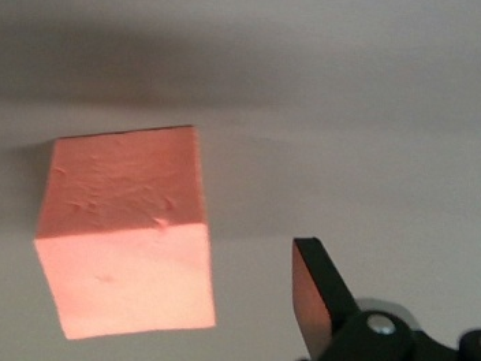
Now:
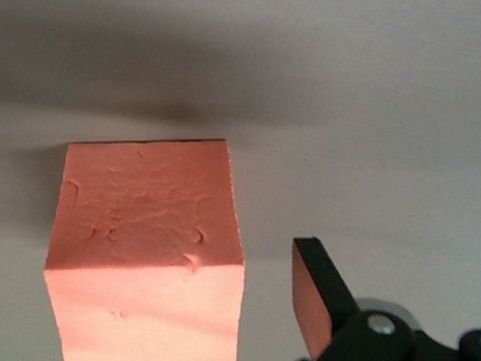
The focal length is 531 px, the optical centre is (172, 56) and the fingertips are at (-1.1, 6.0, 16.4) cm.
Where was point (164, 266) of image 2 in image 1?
[137, 229]
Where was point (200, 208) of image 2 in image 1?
[169, 182]
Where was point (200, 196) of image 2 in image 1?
[170, 172]
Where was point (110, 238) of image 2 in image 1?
[91, 211]
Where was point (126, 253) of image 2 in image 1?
[104, 222]
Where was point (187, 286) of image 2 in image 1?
[159, 246]
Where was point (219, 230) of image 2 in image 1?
[185, 197]
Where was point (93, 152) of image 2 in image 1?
[78, 144]
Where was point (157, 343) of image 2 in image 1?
[142, 305]
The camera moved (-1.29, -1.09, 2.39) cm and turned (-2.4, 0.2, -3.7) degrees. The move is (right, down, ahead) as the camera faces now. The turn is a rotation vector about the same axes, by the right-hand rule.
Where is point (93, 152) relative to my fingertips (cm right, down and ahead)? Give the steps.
Same point in image 1: (78, 144)
Lens distortion: small
Corrected for the turn = (78, 144) rotated by (2.4, -0.2, 3.7) degrees = (72, 115)
Parallax in y = 115 − 152 = -37 px
Pixels from centre = 115 − 56 = 59 px
Depth = (focal length × move down − pixels from centre × move ahead) ÷ parallax = (531 × (-1.09) − 59 × 2.39) ÷ (-37) = (-578.79 − 141.01) ÷ (-37) = -719.8 ÷ (-37) = 19.5 cm
Right of the camera = (x − centre x) × depth ÷ focal length = (93 − 172) × 19.5 ÷ 531 = -2.9 cm
Down from the camera = (y − centre y) × depth ÷ focal length = (152 − 56) × 19.5 ÷ 531 = 3.5 cm
From the fingertips = (right, down, depth) − fingertips = (-2.9, 3.5, 19.5) − (-1.1, 6.0, 16.4) = (-1.8, -2.5, 3.1) cm
If I closed now, would that point be between the fingertips? no
